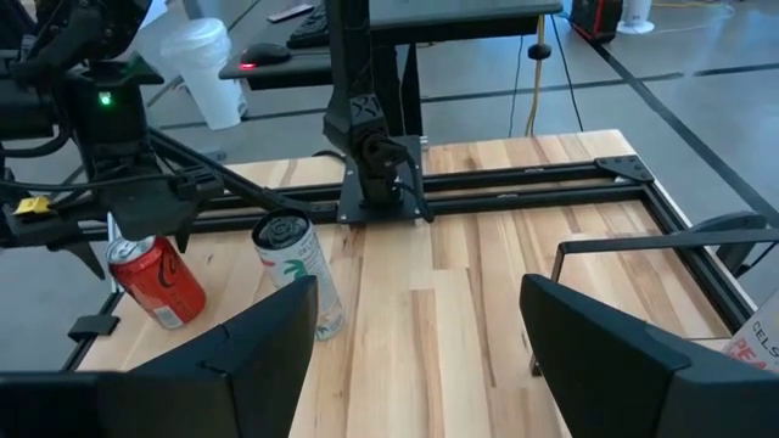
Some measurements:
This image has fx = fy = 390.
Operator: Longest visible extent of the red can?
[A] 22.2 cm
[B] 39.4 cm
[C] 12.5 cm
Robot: C
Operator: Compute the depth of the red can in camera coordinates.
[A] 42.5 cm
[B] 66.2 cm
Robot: A
